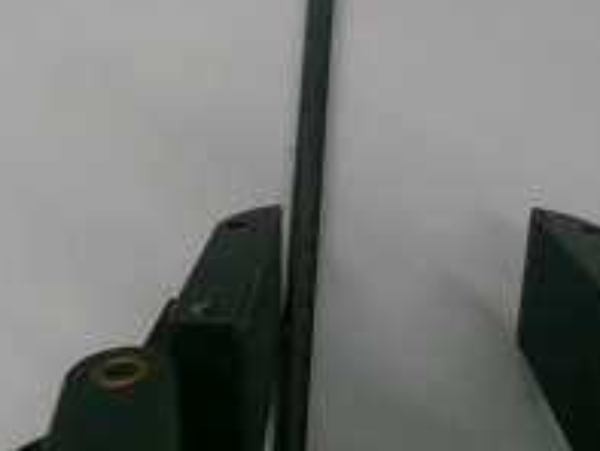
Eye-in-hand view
The distance from the rod at pixel (312, 147) to pixel (303, 327) is 4 centimetres.
Measured from the camera, the rod at pixel (312, 147) is 13 centimetres away.
From the lens, pixel (452, 86) is about 13 centimetres away.
